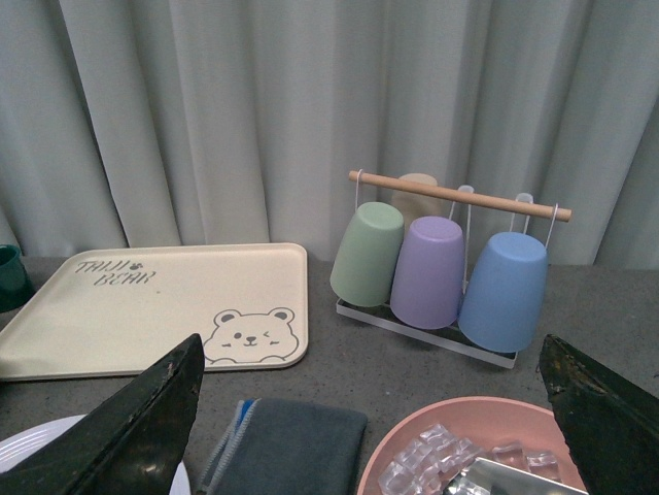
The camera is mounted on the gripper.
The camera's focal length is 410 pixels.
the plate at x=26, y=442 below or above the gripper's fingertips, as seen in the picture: below
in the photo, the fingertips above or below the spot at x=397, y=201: below
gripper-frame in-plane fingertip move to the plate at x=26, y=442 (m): left: 0.283 and down: 0.263
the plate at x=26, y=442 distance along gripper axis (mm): 155
